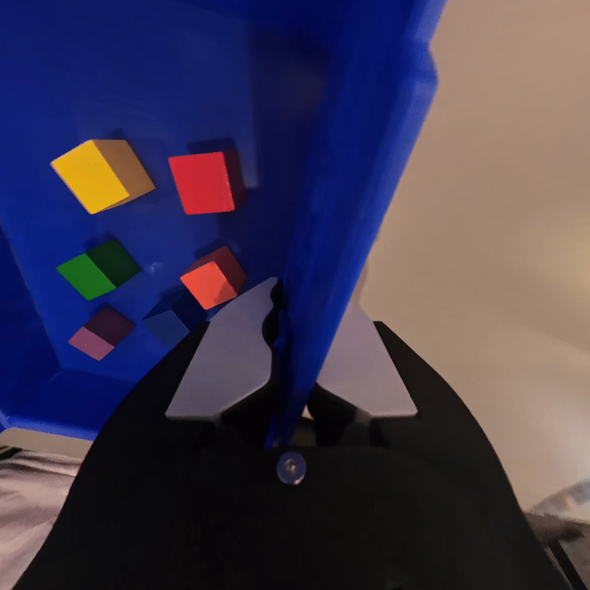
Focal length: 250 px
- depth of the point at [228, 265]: 14.7 cm
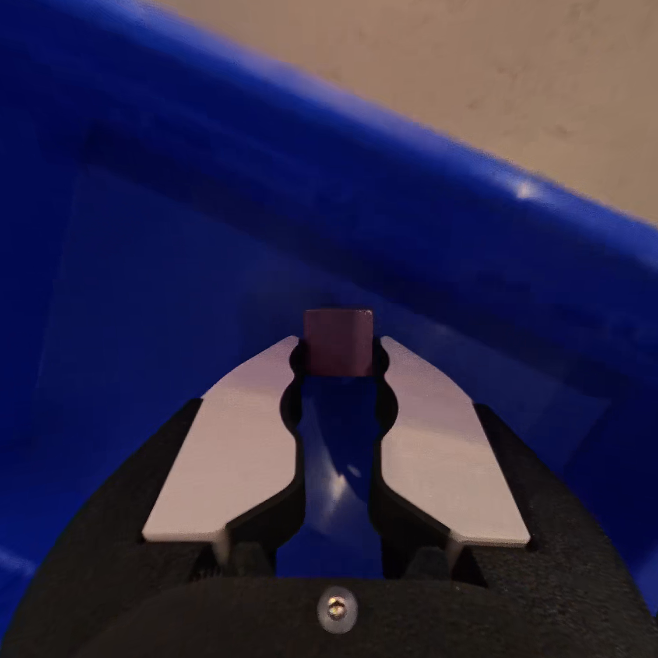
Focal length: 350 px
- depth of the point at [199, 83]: 6.6 cm
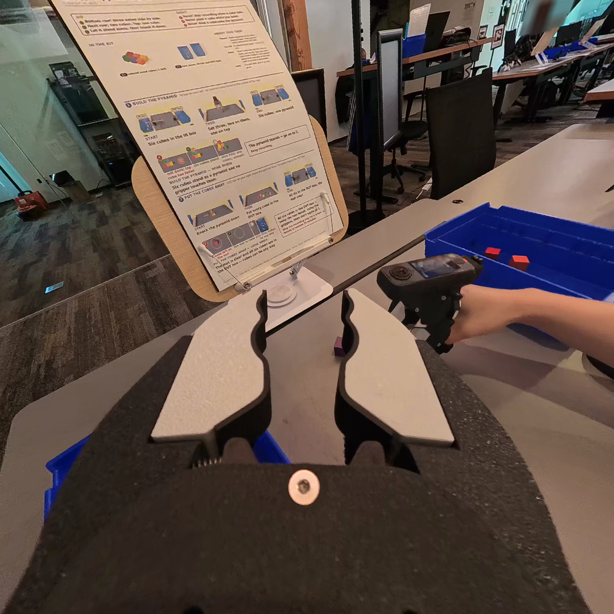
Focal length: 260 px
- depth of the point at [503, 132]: 376.7 cm
